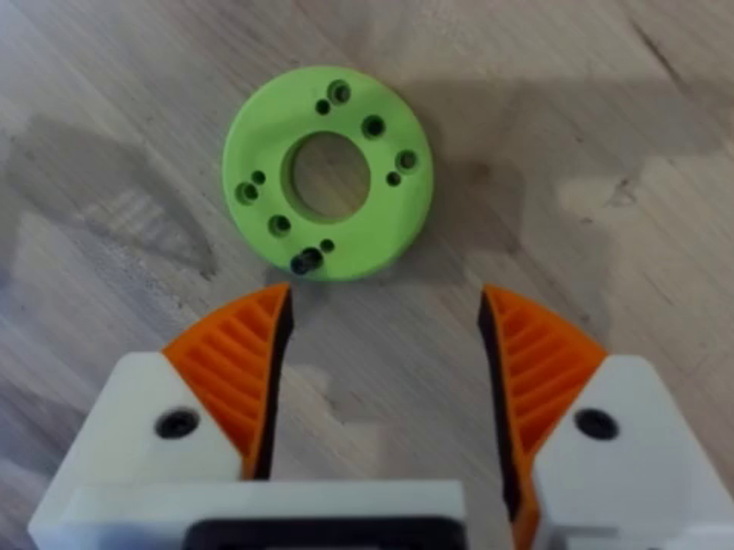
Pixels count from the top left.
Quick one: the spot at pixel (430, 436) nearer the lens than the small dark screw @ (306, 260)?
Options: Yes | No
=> No
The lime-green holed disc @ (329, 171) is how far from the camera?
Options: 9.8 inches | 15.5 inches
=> 9.8 inches
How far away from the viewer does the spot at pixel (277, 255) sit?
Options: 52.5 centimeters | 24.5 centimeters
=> 24.5 centimeters
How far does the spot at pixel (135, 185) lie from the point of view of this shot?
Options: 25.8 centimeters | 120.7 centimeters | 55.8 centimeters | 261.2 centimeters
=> 25.8 centimeters
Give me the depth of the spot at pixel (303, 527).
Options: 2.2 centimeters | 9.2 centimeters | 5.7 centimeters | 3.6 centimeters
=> 9.2 centimeters
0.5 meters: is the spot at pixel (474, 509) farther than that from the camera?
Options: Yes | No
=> No
